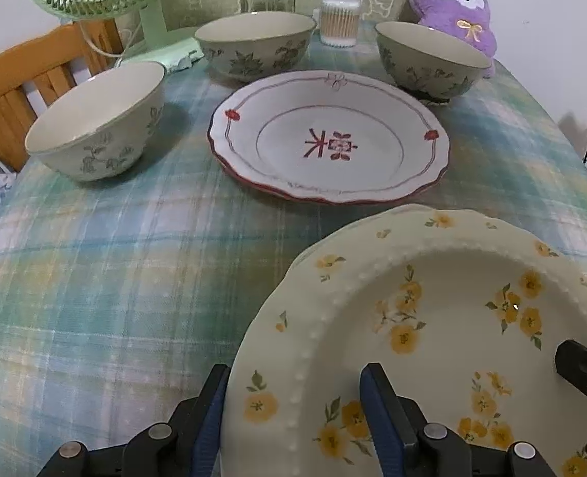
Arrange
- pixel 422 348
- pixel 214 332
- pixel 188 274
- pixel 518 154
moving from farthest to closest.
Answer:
1. pixel 518 154
2. pixel 188 274
3. pixel 214 332
4. pixel 422 348

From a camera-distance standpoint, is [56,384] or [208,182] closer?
[56,384]

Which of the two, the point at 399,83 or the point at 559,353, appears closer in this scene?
the point at 559,353

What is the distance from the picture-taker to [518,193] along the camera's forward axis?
0.749ft

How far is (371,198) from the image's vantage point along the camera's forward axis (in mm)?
170

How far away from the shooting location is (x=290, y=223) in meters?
0.20

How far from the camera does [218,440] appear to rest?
0.279 ft

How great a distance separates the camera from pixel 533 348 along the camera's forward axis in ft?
0.39

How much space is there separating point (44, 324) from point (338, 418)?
19.7 centimetres

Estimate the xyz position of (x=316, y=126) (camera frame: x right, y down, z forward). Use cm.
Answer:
(1.9, -9.5, 25.5)

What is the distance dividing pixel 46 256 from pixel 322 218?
212 mm

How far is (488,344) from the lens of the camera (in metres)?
0.13

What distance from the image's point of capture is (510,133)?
28.8 cm

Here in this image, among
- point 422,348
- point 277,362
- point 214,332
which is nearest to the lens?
point 277,362

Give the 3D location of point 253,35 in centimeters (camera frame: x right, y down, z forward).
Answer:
(-4.6, -24.1, 31.3)

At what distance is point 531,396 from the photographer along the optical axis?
0.11m

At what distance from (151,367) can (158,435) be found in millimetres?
93

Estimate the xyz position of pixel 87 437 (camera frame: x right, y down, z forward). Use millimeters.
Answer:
(-117, 105, 121)

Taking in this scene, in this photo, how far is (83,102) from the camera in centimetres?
22.4

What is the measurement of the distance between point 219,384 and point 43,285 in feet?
0.59

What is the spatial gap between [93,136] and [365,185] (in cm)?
18.4

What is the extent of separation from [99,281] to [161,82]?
0.473 ft
